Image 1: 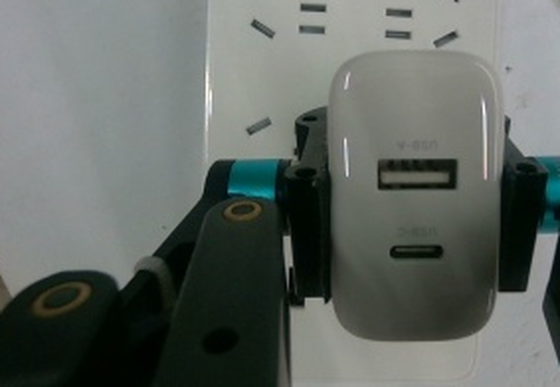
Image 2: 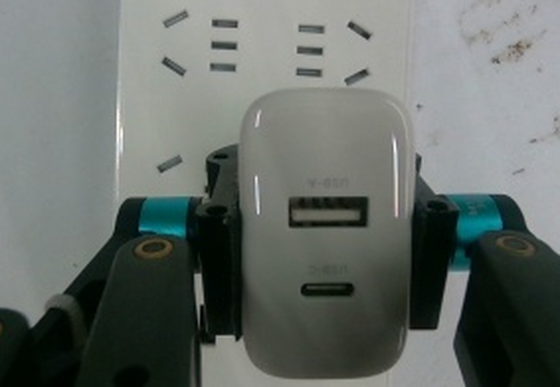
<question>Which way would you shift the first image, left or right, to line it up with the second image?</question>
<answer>left</answer>
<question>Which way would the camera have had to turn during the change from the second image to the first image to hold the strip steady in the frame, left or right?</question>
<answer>right</answer>
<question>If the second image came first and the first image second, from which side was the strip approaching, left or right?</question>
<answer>left</answer>
